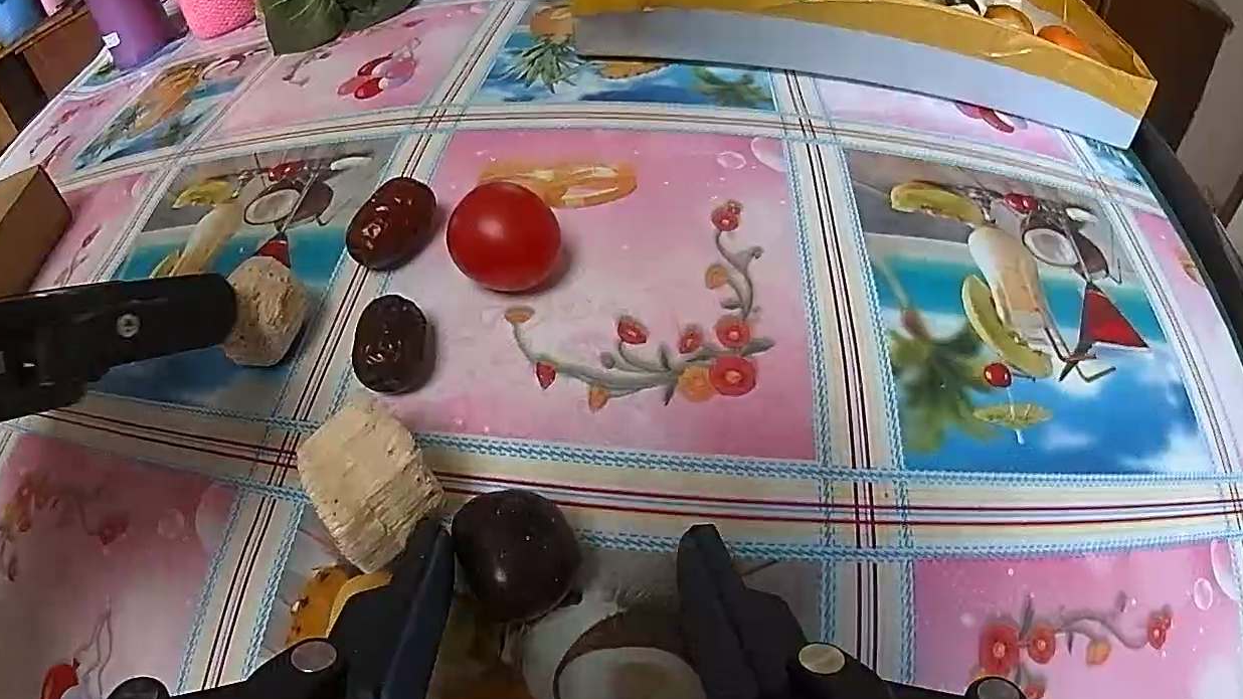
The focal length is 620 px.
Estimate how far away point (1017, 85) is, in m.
0.194
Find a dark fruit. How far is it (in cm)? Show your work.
Position in the image: (517, 552)
Edges: (492, 492), (543, 612)
Span in pixels = √((543 - 492)² + (612 - 492)²) = 130 px
Real span ≈ 2.6 cm
Depth = focal length × real span / span in pixels = 620 × 2.6 / 130 = 12.4 cm
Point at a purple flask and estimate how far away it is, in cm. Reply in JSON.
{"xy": [143, 25], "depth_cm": 37.5}
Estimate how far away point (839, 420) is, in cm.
14.0
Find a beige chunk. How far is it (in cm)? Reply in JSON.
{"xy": [366, 480], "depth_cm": 11.6}
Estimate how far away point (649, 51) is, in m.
0.238
